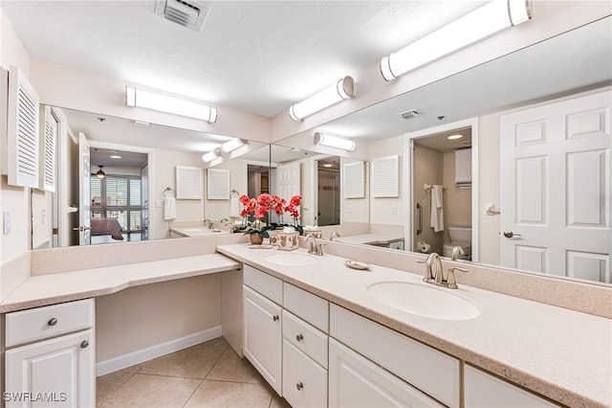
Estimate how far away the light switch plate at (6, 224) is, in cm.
119.2
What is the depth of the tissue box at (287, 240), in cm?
216.2
